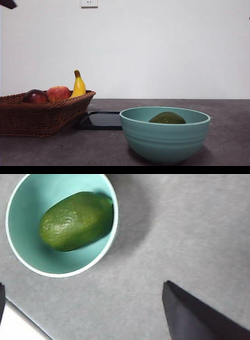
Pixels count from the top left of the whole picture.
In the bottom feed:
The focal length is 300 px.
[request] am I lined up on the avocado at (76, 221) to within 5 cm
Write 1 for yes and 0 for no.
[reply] 1
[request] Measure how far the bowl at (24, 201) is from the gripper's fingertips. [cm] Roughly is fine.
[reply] 22 cm
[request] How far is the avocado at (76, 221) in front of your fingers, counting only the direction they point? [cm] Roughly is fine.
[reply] 17 cm
